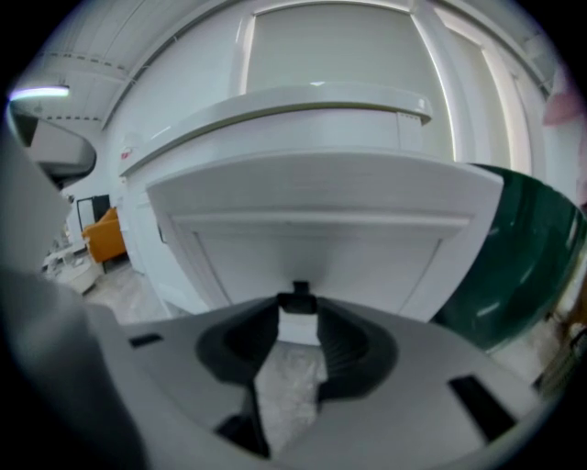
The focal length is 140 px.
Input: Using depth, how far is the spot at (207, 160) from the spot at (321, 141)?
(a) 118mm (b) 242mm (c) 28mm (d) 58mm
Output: b
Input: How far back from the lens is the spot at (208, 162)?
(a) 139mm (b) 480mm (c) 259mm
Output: c
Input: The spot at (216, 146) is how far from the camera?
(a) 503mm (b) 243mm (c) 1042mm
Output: b
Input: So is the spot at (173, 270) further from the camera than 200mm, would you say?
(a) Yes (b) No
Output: a
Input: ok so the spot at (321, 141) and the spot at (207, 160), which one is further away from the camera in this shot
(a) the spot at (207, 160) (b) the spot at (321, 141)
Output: a
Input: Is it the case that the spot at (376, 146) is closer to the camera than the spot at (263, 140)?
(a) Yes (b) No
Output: a
